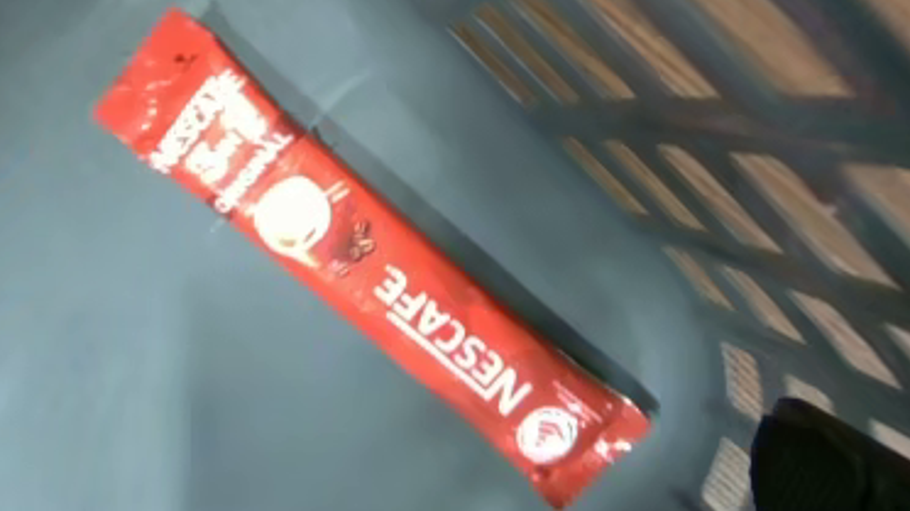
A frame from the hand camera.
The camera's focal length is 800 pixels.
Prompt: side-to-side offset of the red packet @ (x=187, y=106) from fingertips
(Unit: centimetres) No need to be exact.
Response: left: 4

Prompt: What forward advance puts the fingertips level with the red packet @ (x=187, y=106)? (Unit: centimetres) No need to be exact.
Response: 10

